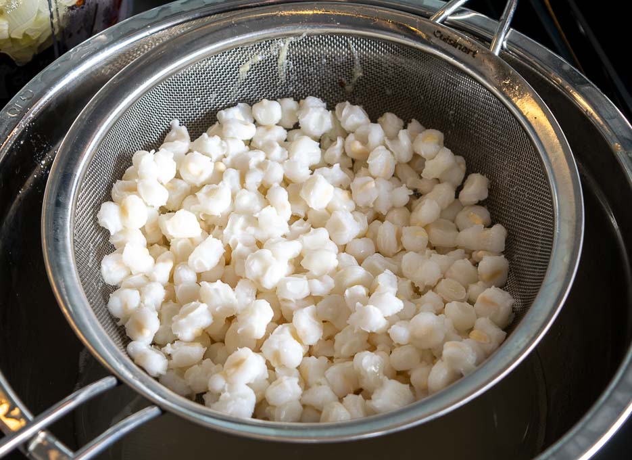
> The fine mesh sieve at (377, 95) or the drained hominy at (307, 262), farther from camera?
The fine mesh sieve.
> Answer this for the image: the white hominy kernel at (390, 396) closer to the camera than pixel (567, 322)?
Yes.
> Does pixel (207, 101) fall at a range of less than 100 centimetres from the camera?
Yes.
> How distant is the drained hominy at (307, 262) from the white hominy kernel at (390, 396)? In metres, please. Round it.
0.06 metres.
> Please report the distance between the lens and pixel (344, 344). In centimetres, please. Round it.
36 centimetres.
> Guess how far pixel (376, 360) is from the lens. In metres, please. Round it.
0.35 metres.
